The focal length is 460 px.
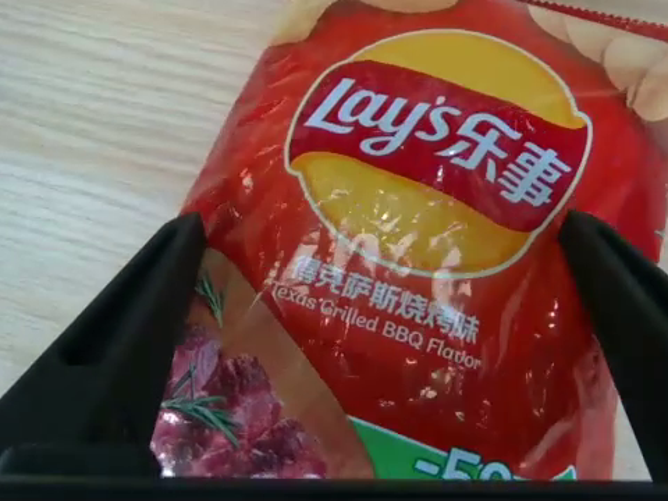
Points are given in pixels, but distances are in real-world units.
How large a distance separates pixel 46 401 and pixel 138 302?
0.080 feet

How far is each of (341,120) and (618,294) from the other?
3.09 inches

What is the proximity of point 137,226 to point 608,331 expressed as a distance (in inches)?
6.29

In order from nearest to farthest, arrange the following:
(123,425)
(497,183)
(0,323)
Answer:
(123,425)
(497,183)
(0,323)

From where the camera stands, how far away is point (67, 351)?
0.258ft

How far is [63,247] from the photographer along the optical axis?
0.575 ft

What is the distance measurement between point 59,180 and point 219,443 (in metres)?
0.14

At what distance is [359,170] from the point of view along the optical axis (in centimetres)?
11.4

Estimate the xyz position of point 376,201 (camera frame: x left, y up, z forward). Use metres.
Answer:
(-0.010, 0.012, 0.109)

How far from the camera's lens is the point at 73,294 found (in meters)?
0.17

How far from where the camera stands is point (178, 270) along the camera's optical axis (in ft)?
0.33

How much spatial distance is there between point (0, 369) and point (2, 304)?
0.02m

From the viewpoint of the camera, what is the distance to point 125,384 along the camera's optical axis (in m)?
0.08

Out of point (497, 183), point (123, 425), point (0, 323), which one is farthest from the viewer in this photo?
point (0, 323)

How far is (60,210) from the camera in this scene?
0.18 meters

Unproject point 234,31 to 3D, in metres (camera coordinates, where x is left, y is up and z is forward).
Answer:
(0.045, 0.099, 0.205)

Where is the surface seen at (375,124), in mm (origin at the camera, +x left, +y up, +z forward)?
(-11, 34, 122)

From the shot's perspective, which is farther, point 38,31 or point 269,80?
point 38,31

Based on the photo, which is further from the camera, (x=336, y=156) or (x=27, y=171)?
(x=27, y=171)

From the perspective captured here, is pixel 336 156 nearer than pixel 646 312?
No

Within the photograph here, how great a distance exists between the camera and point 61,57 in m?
0.20

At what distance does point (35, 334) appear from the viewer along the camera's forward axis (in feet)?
0.54

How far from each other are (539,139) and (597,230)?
0.100 ft
